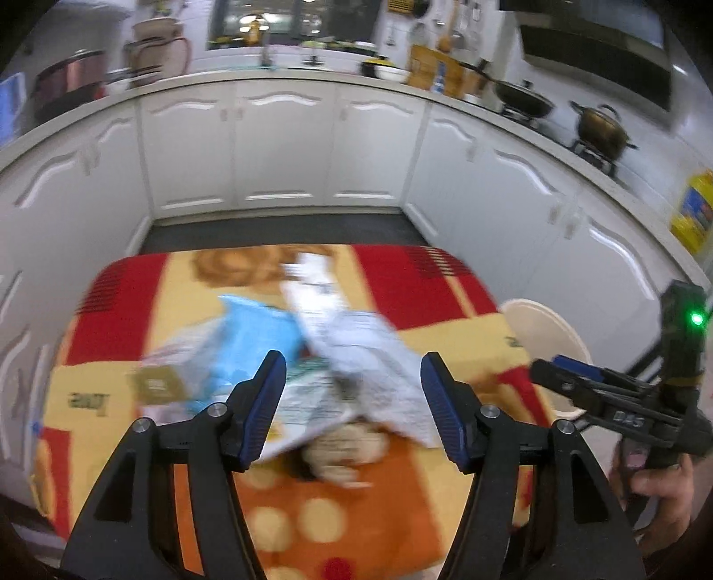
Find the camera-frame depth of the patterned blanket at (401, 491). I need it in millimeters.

176 millimeters.

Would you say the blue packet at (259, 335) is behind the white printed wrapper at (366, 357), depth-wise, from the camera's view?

Yes.

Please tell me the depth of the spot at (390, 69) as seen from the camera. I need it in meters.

1.026 meters.

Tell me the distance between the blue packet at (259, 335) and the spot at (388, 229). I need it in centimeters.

130.0 centimeters.

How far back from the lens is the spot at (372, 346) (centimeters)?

18.9 centimeters.

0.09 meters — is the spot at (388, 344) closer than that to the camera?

No.

